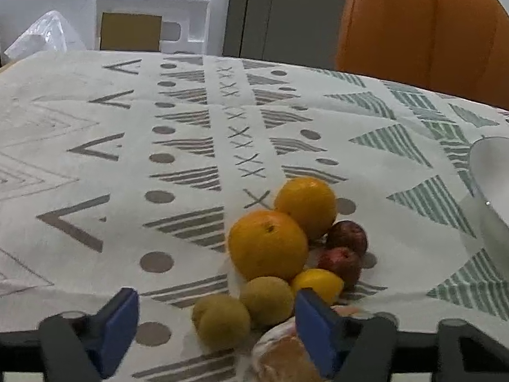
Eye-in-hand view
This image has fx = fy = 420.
[request] If the tiny orange fruit near column 306, row 198 started tipping sideways toward the small yellow-green fruit near column 221, row 320, which side of the tiny orange fruit near column 306, row 198, left or right as the camera sees it, would need a brace?
[reply] Left
[request] Which way should the wrist shift in the image, right or left, to go from hovering above the small yellow-green fruit near column 221, row 320 to hovering above the tiny orange fruit near column 306, row 198?
[reply] Right
